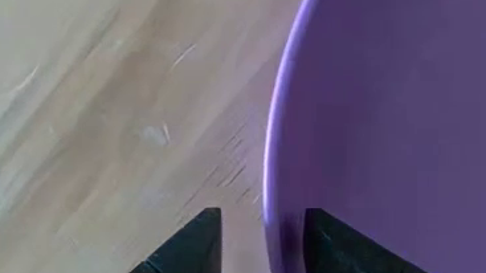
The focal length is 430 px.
**Question:** What depth would a depth sensor at the camera report for the purple plate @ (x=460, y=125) (centimeters)? No need to be exact.
**Answer:** 12 cm from the camera.

**Question:** How far vertically does the purple plate sit from the gripper's forward line, in the gripper's own frame (centimeters)? No need to be exact.
**Answer:** You need 2 cm up.

